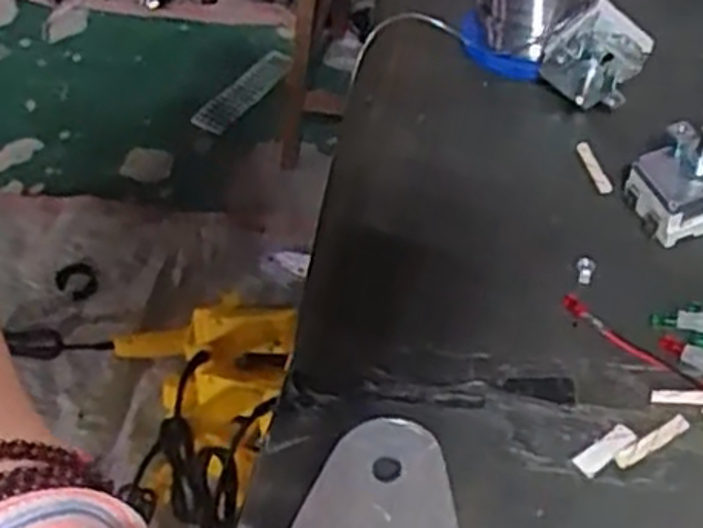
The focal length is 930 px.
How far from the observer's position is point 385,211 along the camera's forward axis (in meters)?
0.366

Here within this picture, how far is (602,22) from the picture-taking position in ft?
1.188

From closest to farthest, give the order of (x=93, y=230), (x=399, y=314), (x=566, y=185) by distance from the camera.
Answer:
(x=399, y=314), (x=566, y=185), (x=93, y=230)

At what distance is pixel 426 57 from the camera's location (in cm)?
42.3

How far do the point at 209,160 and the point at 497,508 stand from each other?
1.379m

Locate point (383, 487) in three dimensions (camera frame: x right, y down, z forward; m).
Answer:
(0.010, 0.065, 0.271)

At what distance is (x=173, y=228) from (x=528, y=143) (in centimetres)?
109.4

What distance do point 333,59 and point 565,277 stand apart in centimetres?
149.9

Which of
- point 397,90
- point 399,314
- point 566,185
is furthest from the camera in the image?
point 397,90

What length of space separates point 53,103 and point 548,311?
1537mm

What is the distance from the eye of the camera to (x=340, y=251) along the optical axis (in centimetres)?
35.4

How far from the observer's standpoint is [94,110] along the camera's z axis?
170.2cm

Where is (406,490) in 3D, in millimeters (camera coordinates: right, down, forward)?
(16, 66, 270)

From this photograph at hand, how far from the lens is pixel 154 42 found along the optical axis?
1.813 metres

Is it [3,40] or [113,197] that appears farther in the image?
[3,40]

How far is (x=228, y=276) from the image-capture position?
4.527 ft

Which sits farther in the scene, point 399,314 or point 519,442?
point 399,314

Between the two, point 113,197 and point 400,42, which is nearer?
point 400,42

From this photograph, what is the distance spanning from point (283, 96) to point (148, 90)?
30.6 cm

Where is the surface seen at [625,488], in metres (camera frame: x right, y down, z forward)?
(0.083, 0.068, 0.275)

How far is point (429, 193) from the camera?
1.210 ft

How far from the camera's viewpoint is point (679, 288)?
0.328 m

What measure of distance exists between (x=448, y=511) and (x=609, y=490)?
52 mm
